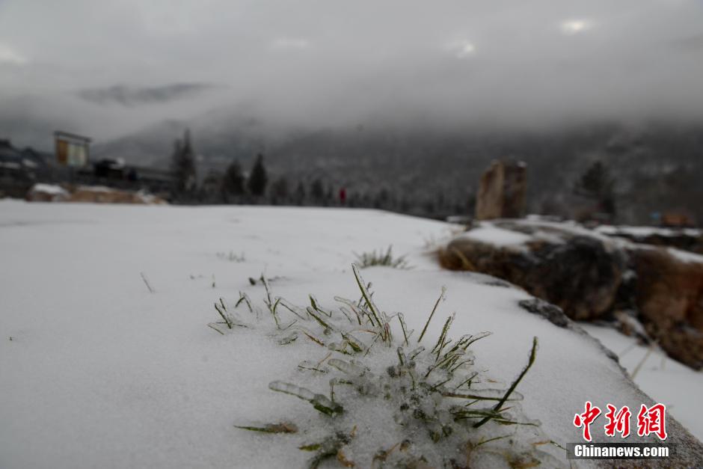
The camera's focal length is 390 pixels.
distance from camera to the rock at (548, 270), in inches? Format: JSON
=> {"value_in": 50.2}
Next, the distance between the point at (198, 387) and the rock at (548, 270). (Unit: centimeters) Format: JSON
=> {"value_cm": 117.6}
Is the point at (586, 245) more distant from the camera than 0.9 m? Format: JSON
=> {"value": true}
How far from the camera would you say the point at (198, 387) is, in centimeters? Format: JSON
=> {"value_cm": 42.9}
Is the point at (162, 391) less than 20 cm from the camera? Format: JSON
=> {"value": false}
